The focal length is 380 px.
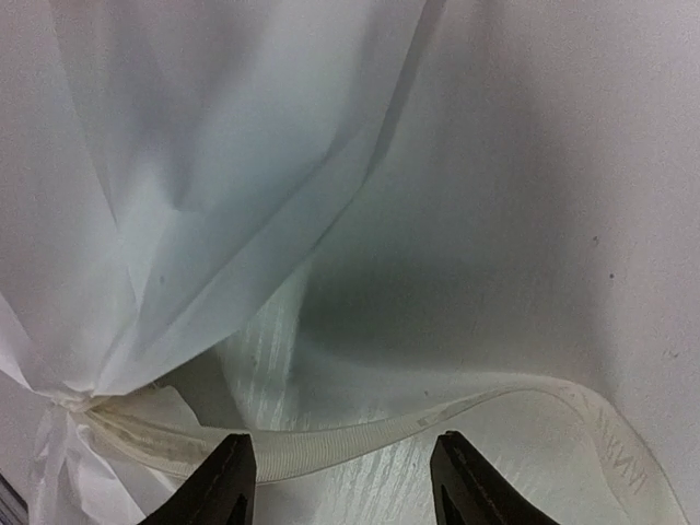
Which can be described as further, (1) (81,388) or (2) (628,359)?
(1) (81,388)

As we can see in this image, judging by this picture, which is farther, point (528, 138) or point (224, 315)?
point (224, 315)

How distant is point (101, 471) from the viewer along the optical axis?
5.13 inches

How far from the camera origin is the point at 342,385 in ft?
0.412

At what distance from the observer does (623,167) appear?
9.8 centimetres

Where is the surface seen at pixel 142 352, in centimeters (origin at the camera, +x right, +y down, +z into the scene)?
(-8.1, 3.6, 13.5)

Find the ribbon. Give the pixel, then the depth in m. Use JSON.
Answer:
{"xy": [360, 436], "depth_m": 0.125}

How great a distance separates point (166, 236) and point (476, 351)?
0.401 feet

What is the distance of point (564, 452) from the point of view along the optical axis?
10.6 cm

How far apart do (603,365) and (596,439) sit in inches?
1.11

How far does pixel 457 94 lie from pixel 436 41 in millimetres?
22

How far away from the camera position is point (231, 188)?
0.434ft

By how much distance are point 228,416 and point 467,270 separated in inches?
4.20

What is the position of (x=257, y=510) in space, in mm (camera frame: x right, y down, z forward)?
(-37, 108, 138)

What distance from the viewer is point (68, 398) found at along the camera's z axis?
129 mm

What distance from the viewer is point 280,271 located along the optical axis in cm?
13.0

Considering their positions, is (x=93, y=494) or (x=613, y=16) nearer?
(x=613, y=16)

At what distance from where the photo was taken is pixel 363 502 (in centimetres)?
12.6
